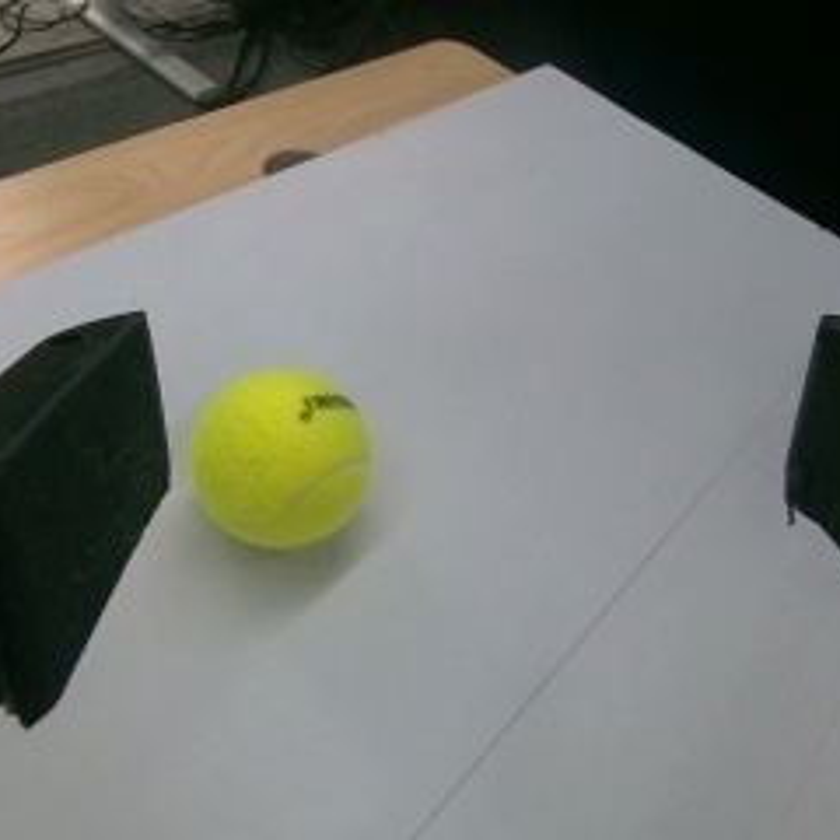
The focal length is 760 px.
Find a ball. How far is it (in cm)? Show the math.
Location: (278, 460)
Edge pixels: (190, 458), (369, 458)
Size in pixels = 369 - 190 = 179 px
Physical size ≈ 6.2 cm
Distance = focal length · physical size / size in pixels = 760 · 6.2 / 179 = 26.3 cm
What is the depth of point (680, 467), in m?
0.365
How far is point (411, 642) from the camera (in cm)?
28.0
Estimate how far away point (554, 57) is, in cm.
141.0
